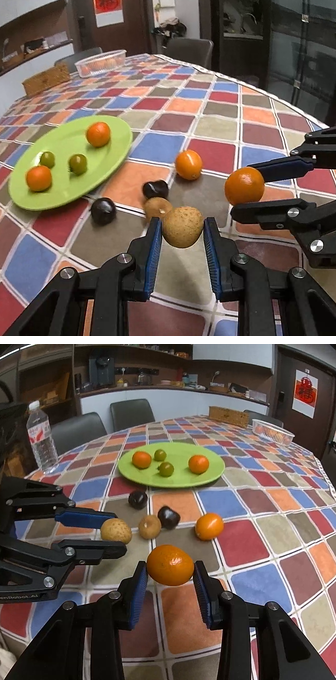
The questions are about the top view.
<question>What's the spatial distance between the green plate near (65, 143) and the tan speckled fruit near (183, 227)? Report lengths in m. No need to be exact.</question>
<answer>0.29</answer>
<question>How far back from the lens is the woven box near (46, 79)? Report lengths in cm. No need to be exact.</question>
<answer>68</answer>
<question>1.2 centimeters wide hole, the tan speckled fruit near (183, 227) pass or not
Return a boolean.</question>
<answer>False</answer>
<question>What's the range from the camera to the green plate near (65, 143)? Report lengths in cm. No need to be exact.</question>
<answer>30</answer>
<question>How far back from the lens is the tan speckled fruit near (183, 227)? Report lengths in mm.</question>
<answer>113</answer>
